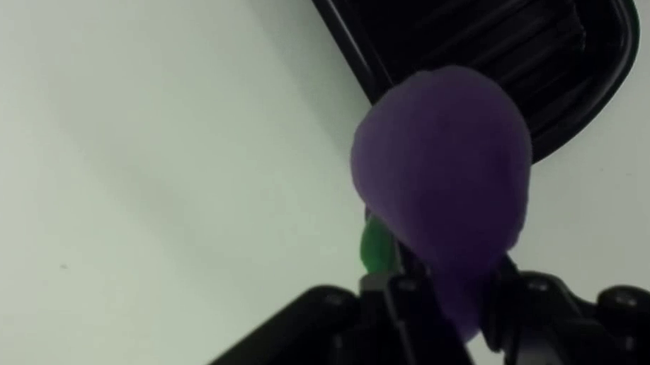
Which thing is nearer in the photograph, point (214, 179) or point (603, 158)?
point (214, 179)

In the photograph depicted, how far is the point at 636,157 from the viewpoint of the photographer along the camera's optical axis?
0.328 meters

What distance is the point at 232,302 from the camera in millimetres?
293

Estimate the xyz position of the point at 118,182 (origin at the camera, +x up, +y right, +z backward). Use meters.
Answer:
(0.000, -0.106, -0.273)

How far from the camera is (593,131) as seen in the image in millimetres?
319

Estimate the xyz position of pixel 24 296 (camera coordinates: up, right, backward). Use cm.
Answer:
(-5.9, -15.5, -27.4)

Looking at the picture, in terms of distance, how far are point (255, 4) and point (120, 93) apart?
0.269ft

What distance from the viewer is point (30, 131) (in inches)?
10.30

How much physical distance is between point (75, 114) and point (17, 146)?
0.032 metres

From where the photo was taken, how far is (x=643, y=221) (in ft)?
1.104

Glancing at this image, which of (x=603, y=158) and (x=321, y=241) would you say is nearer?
(x=321, y=241)

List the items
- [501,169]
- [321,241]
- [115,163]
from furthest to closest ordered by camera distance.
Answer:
1. [321,241]
2. [115,163]
3. [501,169]

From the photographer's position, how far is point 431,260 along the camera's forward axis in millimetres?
140

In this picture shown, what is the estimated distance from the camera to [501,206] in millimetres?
137

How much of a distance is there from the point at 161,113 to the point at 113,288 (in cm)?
9.7

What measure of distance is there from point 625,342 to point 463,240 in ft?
0.146

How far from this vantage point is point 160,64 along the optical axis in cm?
26.7

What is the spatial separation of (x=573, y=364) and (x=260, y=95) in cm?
21.9

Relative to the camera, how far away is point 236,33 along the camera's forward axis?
0.891 ft

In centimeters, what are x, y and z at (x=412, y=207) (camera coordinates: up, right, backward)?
(-0.7, 2.4, -14.1)

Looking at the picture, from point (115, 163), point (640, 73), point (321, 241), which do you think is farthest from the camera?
point (640, 73)

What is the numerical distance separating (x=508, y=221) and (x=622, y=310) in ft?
0.117

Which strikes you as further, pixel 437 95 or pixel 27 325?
pixel 27 325
